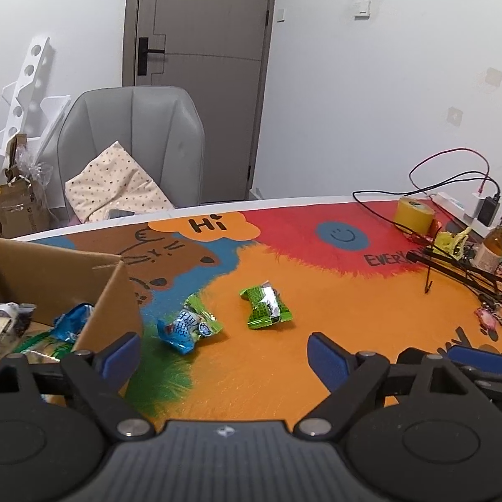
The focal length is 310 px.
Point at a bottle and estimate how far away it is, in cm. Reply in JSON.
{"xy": [485, 256], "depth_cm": 41.6}
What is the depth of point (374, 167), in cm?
106.5
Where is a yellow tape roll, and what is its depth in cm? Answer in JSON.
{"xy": [413, 214], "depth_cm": 50.0}
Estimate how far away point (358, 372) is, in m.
0.08
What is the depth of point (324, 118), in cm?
129.2
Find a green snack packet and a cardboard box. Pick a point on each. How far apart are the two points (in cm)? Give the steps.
Green snack packet: at (268, 306), depth ≈ 30.6 cm
Cardboard box: at (9, 210), depth ≈ 135.1 cm
Offset across the image ≈ 123.4 cm
Depth offset = 135.1 − 30.6 = 104.5 cm
Straight-line distance = √(offset across the image² + depth offset²) = √(123.4² + 104.5²) = 161.7 cm
